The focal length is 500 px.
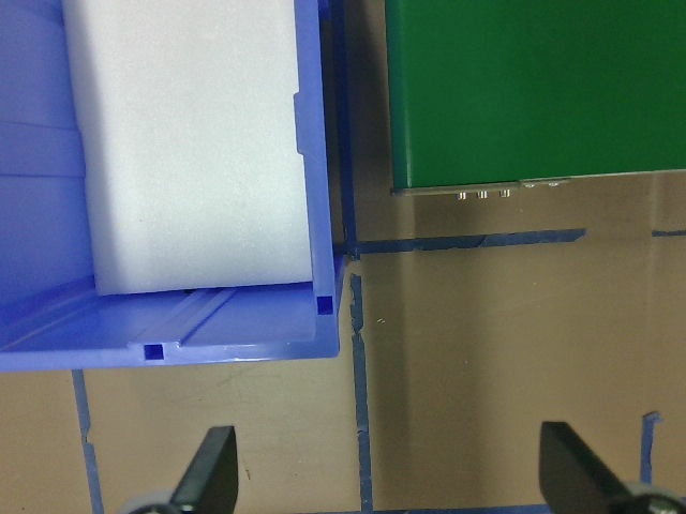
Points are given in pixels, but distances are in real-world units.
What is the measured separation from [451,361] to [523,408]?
73 millimetres

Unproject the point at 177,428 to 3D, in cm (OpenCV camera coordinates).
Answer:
(-14.8, 14.9, 43.2)

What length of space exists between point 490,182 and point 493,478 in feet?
0.87

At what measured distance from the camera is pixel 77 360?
0.904 feet

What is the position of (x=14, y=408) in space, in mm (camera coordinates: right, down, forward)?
(-293, 133, 434)

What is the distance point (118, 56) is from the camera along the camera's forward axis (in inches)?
13.75

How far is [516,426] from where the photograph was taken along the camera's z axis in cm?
41.9

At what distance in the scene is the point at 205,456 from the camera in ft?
0.40

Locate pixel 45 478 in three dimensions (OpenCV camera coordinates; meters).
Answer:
(-0.272, 0.199, 0.445)

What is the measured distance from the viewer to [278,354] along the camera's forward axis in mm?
269

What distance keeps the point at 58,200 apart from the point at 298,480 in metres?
0.30

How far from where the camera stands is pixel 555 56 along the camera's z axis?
303mm

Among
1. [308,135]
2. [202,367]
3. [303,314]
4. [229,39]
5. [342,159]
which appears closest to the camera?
[308,135]

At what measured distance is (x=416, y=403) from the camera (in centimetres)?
41.9

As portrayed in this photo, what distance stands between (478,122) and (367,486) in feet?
1.04

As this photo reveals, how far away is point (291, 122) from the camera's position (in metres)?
0.35

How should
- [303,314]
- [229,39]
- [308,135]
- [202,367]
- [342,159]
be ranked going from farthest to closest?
1. [202,367]
2. [342,159]
3. [229,39]
4. [303,314]
5. [308,135]

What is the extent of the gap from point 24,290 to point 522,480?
0.41 meters

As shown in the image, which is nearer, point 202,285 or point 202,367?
point 202,285

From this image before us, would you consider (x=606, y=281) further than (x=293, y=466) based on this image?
No

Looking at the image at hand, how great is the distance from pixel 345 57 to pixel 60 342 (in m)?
0.27

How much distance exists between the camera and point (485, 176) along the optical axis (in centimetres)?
31.6

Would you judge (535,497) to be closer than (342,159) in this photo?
No
